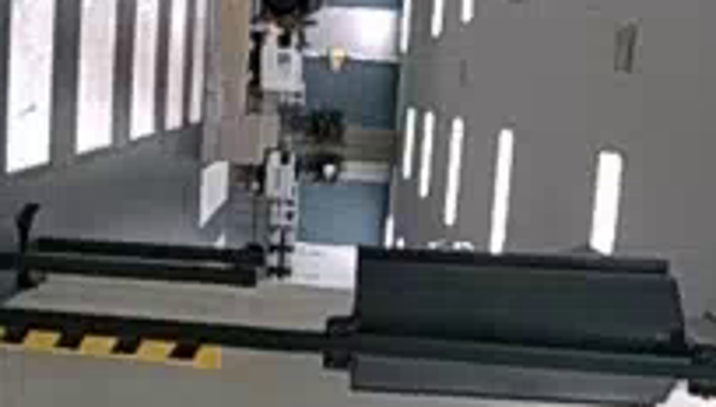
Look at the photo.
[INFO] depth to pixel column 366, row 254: 1.76 m.
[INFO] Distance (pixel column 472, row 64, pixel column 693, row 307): 5.26 m.
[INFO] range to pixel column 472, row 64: 8.35 m.
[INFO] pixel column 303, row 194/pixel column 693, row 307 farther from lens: Pixel column 303, row 194.
